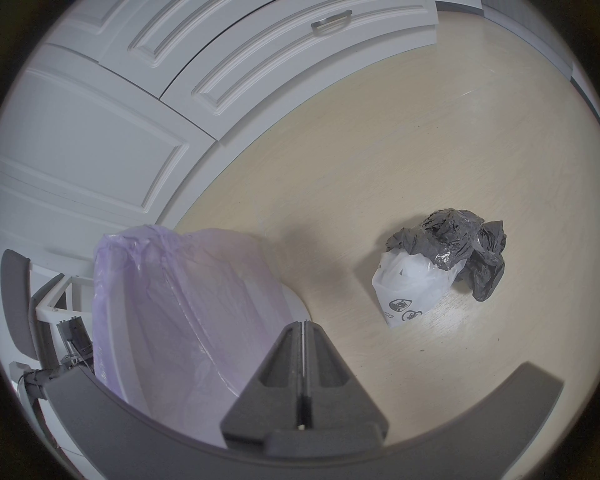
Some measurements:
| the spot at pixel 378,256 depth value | 0.219m |
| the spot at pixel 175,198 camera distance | 0.448m |
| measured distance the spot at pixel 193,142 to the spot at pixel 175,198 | 0.214m |
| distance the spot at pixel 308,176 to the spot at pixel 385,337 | 0.300m |
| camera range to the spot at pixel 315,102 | 0.343m |
